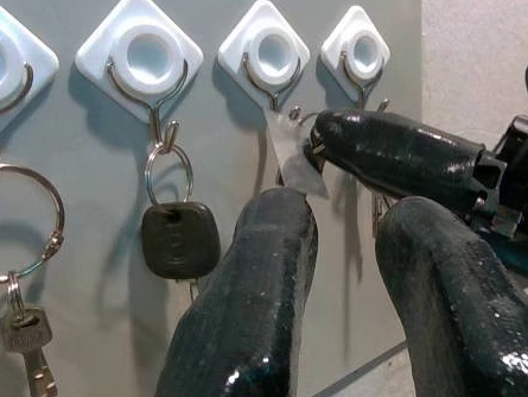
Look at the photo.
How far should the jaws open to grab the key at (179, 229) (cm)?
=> 3.1
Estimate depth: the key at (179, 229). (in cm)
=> 19.7
